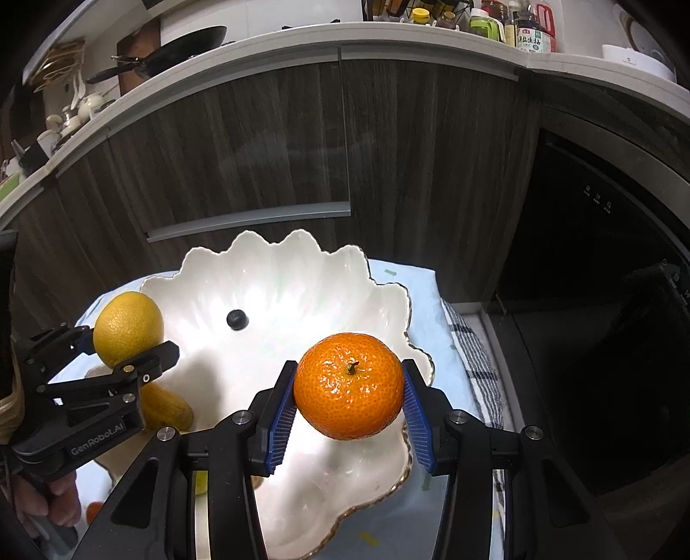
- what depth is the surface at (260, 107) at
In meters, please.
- 0.391 m or so.
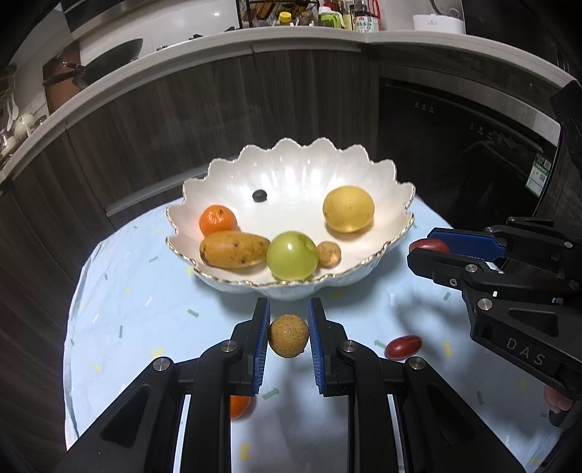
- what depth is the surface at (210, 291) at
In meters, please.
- 0.230 m or so.
